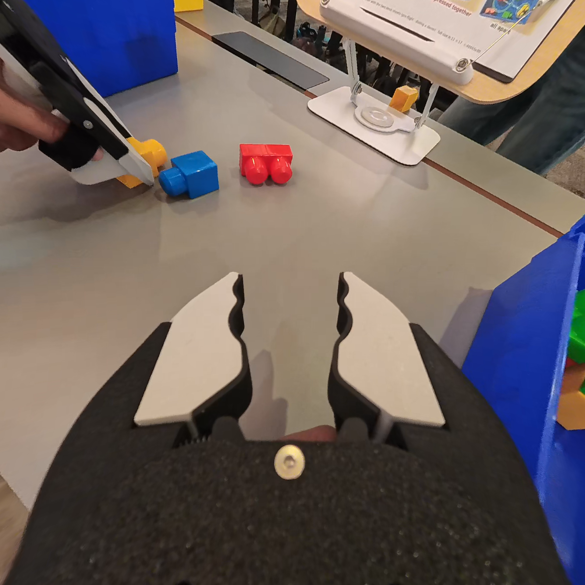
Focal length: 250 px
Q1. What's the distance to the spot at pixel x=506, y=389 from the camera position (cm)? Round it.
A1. 15 cm

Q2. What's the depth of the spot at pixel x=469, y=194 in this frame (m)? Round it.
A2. 0.39 m

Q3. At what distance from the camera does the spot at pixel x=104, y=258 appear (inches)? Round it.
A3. 9 in

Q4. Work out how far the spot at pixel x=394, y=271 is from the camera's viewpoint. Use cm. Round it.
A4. 28 cm

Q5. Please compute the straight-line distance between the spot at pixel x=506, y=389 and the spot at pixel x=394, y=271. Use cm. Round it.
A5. 16 cm

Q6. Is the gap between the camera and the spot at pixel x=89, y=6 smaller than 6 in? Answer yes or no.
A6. No

